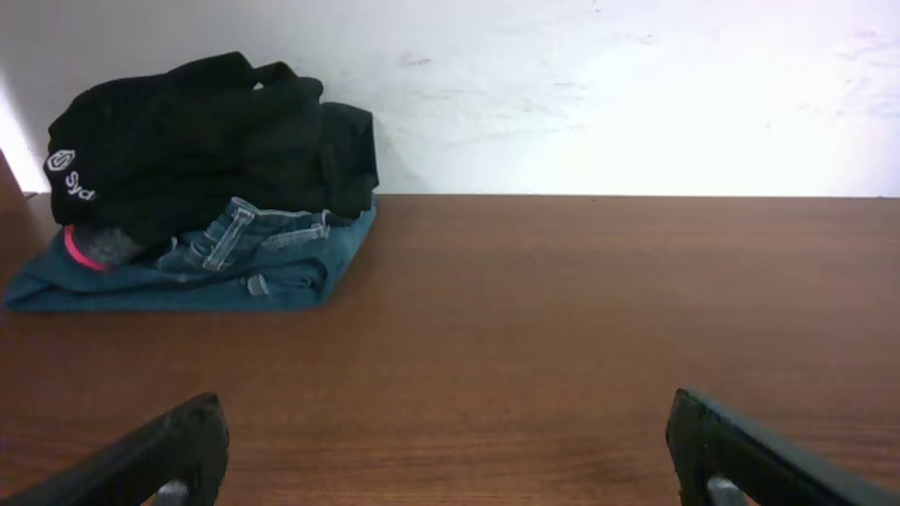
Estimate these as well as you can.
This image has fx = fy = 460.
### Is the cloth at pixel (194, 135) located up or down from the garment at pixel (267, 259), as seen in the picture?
up

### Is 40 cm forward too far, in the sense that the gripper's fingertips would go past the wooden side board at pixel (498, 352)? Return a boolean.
True

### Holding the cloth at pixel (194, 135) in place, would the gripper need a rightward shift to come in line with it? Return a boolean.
False

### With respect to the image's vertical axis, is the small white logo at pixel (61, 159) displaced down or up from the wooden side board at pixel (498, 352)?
up

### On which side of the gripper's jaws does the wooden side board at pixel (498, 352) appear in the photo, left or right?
right

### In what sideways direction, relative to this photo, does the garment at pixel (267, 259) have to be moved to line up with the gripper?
right

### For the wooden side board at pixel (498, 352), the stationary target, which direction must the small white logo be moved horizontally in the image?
right

